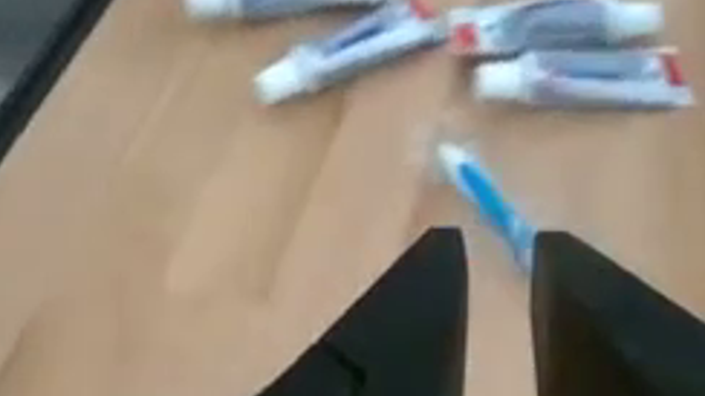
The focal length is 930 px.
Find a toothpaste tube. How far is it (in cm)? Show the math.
Pixel: (397, 27)
Edges: (256, 82), (431, 14)
Size in the image = sqrt((431 - 256)^2 + (82 - 14)^2) = 188 px
True size ≈ 9.0 cm
Depth = focal length * true size / size in the image = 930 * 9.0 / 188 = 44.5 cm
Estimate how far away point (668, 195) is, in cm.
38.2
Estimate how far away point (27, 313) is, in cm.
36.4
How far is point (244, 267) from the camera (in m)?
0.373
